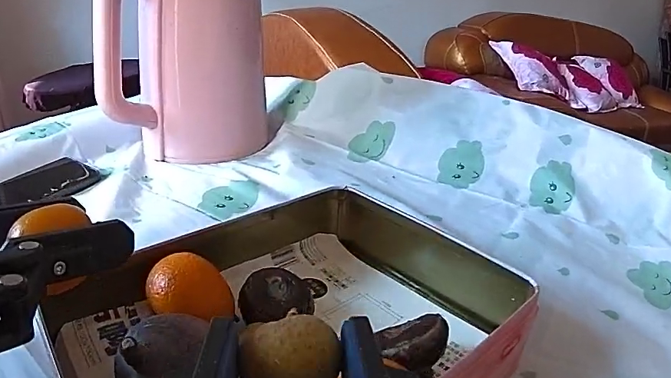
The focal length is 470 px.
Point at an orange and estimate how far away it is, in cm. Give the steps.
Position in the image: (183, 285)
Edge pixels: (147, 278), (231, 291)
Apparent span = sqrt((231 - 147)^2 + (291 - 278)^2) = 85 px
Physical span ≈ 4.1 cm
Distance = focal length * physical span / apparent span = 470 * 4.1 / 85 = 22.7 cm
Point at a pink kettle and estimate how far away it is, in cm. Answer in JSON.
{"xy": [200, 108], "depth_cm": 45.0}
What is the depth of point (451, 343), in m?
0.230
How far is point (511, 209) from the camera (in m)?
0.372
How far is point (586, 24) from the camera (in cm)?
274.0
